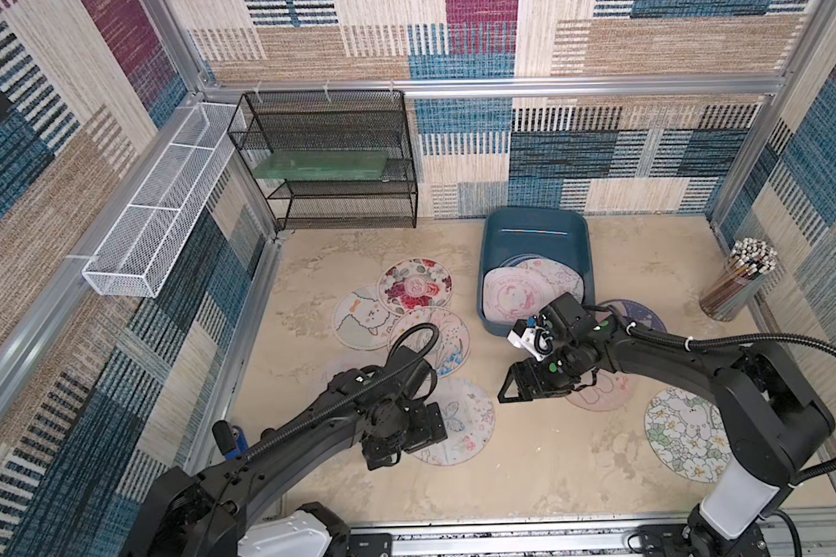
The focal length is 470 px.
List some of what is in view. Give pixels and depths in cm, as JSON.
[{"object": "clear cup of pencils", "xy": [749, 257], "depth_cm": 90.3}, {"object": "white green floral coaster", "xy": [667, 421], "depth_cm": 89.1}]
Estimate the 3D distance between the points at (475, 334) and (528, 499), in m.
0.34
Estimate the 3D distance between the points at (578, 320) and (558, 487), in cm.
31.3
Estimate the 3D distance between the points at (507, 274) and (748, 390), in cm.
68.5
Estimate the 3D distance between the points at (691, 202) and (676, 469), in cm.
70.5
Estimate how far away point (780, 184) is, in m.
1.02
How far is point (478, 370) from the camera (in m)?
0.95
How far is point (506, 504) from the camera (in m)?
0.80
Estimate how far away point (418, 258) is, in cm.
115.0
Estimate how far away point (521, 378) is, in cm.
78.4
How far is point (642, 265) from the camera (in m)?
1.14
